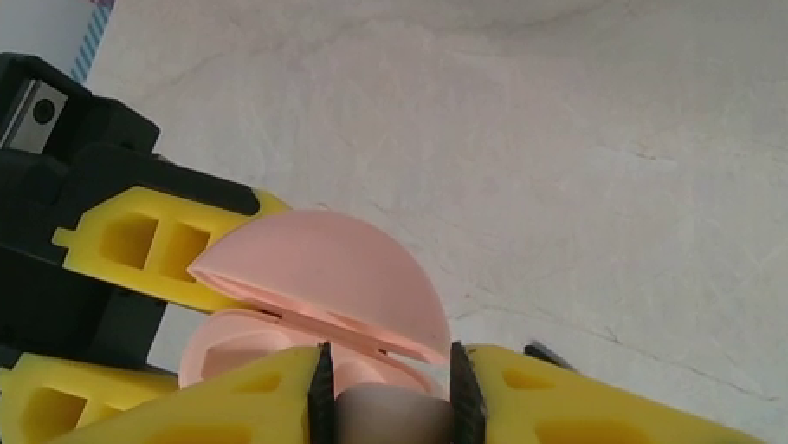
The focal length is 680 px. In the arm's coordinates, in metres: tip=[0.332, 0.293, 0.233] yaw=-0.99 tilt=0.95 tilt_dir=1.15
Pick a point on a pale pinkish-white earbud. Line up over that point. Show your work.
Pale pinkish-white earbud: pixel (390, 425)
Spot straight below the gripper: (392, 380)
Gap right in the picture ≈ 0.002 m
Gap up in the picture ≈ -0.005 m
Picture right, in the arm's axes = (cos(yaw), sin(yaw)) = (cos(-0.99), sin(-0.99)) = (0.549, -0.836)
Picture up, in the arm's axes = (-sin(yaw), cos(yaw)) = (0.836, 0.549)
Move = gap right × picture right + gap up × picture up = 0.002 × (0.549, -0.836) + (-0.005) × (0.836, 0.549) = (-0.003, -0.004) m
Target = tip + move = (0.332, 0.293) + (-0.003, -0.004) = (0.329, 0.289) m
Distance to move = √((-0.003)² + (-0.004)²) = 0.005 m
Lined up before moving (within 0.02 m)? 0.005 < 0.02, so yes
